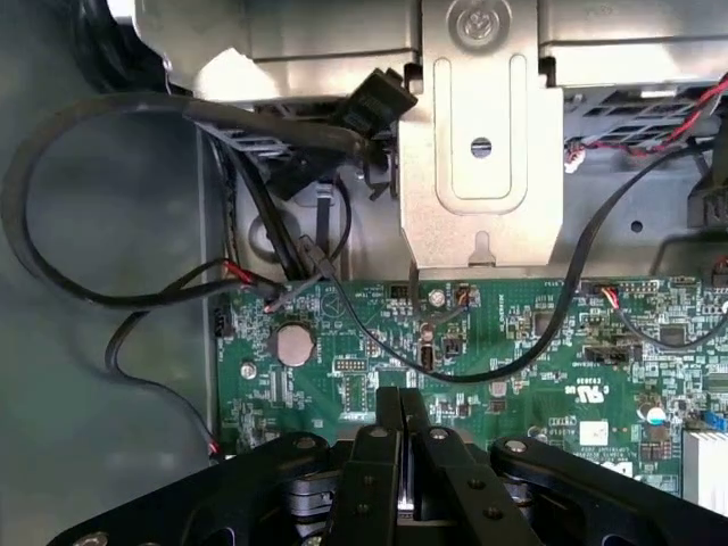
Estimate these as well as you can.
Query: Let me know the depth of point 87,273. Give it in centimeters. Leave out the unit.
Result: 14.3
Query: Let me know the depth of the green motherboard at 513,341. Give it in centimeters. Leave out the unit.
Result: 21.7
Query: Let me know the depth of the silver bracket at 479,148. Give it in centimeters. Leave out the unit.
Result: 13.5
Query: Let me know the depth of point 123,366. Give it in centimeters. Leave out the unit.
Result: 15.4
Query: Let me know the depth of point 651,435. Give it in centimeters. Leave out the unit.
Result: 21.0
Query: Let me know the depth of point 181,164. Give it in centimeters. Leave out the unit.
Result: 20.3
